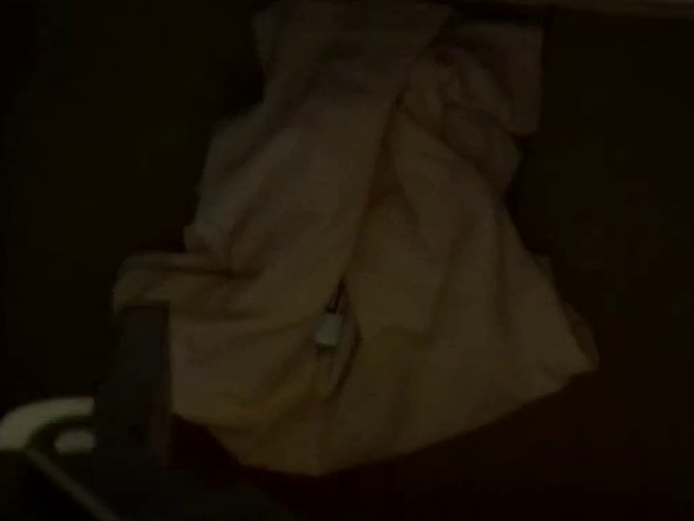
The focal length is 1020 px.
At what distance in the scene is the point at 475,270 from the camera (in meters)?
0.52

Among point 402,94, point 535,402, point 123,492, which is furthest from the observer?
point 535,402

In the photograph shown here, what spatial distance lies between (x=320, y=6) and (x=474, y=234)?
13.8 centimetres

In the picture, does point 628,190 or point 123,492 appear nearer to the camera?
point 123,492

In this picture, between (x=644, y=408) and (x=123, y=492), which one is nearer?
(x=123, y=492)

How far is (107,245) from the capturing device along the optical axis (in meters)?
0.55

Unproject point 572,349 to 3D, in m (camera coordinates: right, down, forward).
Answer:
(0.115, 0.045, 0.541)

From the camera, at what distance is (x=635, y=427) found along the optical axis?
1.870 feet

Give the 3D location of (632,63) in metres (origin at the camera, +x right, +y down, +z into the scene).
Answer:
(0.139, -0.098, 0.510)

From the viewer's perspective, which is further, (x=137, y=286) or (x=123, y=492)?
(x=137, y=286)

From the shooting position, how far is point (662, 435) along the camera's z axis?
1.874 feet

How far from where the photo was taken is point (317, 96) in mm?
495

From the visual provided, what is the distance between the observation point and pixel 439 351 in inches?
21.02

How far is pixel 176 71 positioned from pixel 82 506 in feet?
1.44

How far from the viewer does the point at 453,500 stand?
0.59 metres

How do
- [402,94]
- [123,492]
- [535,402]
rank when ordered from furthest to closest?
[535,402]
[402,94]
[123,492]

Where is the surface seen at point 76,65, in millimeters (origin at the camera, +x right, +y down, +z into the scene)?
(-142, -102, 519)

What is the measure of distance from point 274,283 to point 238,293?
0.065 feet

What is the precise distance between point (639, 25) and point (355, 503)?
11.82 inches

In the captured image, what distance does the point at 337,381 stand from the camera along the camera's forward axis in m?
0.54

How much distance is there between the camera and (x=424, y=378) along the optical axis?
1.773 feet

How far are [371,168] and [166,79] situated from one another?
118 mm

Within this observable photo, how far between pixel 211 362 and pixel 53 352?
108mm
